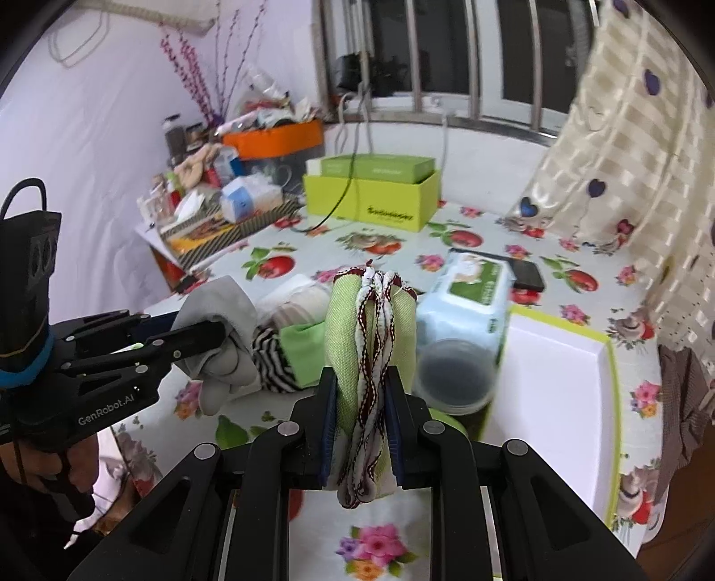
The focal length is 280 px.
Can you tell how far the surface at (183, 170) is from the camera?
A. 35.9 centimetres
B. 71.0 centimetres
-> B
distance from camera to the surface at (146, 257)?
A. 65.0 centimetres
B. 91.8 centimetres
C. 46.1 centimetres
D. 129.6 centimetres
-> B
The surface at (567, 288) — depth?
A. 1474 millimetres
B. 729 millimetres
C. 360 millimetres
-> C
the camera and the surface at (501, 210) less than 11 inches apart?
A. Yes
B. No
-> B
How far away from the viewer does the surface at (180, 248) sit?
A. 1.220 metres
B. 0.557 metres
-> B
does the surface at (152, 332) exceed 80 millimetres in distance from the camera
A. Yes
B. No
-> A
